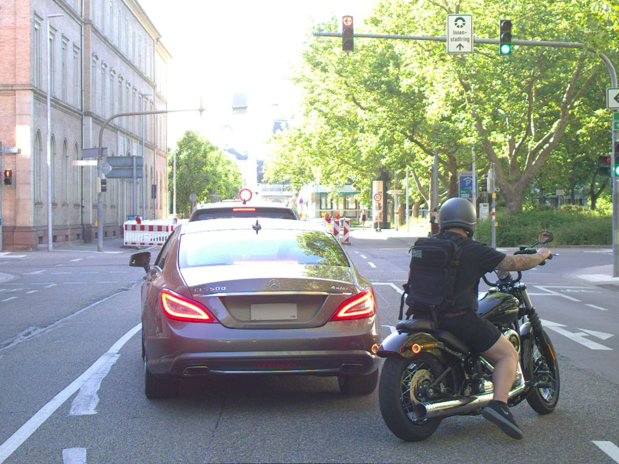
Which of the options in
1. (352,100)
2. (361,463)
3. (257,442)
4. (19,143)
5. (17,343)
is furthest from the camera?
(352,100)

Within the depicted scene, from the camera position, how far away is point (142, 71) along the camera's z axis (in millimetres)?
76070

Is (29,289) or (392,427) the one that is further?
(29,289)

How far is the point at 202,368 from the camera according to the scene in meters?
9.58

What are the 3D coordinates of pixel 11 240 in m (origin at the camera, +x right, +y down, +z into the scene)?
(-10.81, 0.31, 48.00)

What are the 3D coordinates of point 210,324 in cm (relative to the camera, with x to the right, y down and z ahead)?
(-72, 67, 965)

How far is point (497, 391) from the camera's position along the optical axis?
8769mm

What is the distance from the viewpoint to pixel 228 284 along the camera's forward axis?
9707 millimetres

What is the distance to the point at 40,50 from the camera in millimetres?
48093

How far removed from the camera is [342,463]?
8008mm

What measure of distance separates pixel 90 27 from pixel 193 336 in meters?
51.6

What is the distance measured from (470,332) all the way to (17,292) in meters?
17.8

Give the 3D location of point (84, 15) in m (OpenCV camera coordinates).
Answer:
(-9.81, -9.37, 57.61)

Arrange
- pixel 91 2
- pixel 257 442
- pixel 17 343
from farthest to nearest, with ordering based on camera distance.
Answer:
pixel 91 2, pixel 17 343, pixel 257 442

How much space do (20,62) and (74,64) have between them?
22.9 ft

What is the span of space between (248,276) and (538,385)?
2238mm

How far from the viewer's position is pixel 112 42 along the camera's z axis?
64349 mm

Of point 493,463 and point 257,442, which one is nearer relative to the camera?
point 493,463

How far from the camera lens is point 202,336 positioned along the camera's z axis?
959 centimetres

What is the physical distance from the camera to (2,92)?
4815 centimetres

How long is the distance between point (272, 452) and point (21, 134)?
41.3 m

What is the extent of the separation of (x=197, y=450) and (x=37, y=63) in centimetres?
4147

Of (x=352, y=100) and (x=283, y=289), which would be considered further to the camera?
(x=352, y=100)
